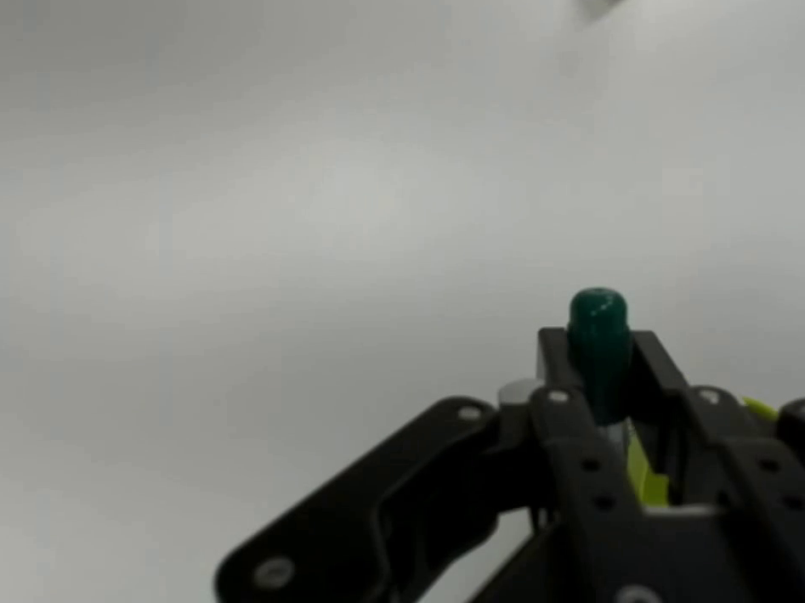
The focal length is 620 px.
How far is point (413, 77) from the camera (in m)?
0.35
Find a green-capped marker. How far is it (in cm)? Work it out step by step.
Location: (600, 340)
Edge pixels: (592, 288), (611, 423)
Apparent span = sqrt((611 - 592)^2 + (423 - 288)^2) = 136 px
Real span ≈ 3.5 cm
Depth = focal length * real span / apparent span = 620 * 3.5 / 136 = 16.0 cm
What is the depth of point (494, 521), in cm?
12.4
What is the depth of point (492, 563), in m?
0.33
